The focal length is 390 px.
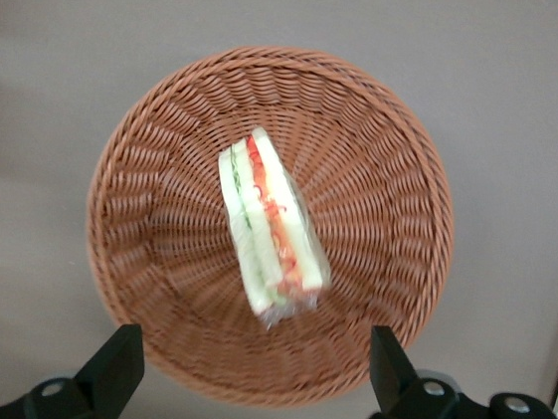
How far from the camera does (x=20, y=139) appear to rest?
14.07 inches

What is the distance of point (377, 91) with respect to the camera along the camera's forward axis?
0.959ft

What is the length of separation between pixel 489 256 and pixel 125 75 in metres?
0.380

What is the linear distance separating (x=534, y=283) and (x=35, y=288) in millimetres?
482

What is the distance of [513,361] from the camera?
376 millimetres

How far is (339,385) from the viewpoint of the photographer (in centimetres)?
32.1

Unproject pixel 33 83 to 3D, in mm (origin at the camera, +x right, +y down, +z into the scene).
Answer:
(-222, -114, 351)

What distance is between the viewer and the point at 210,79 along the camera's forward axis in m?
0.300

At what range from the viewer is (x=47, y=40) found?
1.139 ft

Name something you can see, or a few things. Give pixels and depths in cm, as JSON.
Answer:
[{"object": "sandwich", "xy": [271, 228], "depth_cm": 25.7}, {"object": "round reddish-brown wicker basket", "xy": [385, 163], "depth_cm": 33.5}]

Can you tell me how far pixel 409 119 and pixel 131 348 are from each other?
0.811 ft

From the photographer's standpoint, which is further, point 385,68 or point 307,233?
point 385,68

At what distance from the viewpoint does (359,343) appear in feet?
1.094

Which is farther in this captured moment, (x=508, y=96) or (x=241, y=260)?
(x=508, y=96)

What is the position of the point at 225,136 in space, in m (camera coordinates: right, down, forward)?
(-0.048, -0.065, 0.345)

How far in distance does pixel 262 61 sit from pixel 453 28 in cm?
18.4

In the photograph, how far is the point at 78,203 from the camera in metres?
0.363
